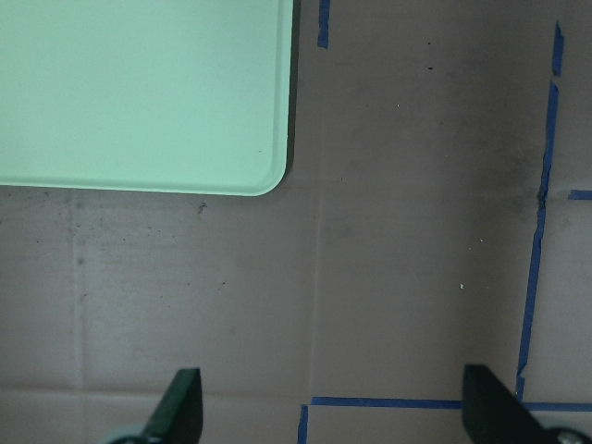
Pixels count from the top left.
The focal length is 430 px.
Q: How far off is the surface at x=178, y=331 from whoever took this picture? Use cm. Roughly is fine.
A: 45 cm.
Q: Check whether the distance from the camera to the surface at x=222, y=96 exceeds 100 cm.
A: No.
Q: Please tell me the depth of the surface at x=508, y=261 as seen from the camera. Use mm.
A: 454 mm.
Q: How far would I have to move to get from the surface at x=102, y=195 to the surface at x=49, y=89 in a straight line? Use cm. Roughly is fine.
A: 11 cm.
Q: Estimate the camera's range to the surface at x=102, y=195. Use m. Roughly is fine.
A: 0.43 m.
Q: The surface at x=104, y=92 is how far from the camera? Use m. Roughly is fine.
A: 0.42 m.
